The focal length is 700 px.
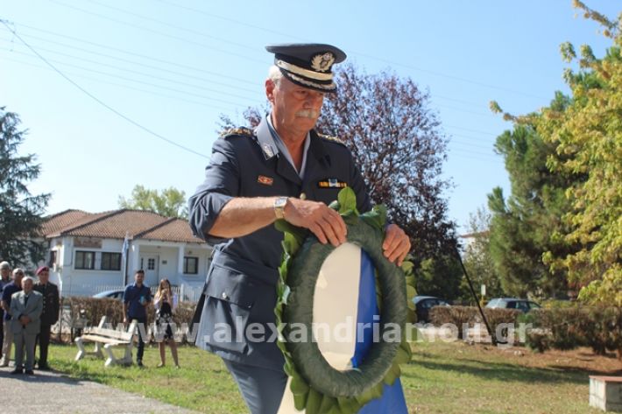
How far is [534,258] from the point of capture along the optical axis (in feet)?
78.5

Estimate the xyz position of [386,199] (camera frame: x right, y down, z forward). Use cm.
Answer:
(192, -20, 1778)

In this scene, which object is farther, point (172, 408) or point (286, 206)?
point (172, 408)

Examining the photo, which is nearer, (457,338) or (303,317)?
(303,317)

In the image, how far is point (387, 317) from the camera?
2191 millimetres

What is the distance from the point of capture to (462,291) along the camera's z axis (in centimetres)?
4719

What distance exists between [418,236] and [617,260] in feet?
18.2

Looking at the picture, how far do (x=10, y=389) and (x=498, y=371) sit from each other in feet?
36.2

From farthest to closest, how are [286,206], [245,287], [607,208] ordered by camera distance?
[607,208]
[245,287]
[286,206]

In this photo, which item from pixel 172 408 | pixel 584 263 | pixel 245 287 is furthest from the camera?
pixel 584 263

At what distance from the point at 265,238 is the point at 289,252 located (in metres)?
0.34

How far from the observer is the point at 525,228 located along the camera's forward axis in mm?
23297

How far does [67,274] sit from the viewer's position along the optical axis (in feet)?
140

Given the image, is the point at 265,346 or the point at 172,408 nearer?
the point at 265,346

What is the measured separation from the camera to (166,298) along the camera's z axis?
45.7ft

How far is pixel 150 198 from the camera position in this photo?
258ft

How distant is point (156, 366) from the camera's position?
13.4m

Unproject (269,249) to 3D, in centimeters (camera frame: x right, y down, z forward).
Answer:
(-14, 14, 230)

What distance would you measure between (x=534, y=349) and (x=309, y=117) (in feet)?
61.7

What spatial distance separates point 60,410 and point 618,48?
38.6 ft

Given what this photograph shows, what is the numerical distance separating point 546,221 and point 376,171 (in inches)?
285

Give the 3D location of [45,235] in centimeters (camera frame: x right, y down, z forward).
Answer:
(-1718, 181, 4534)

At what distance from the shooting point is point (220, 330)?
2301 mm
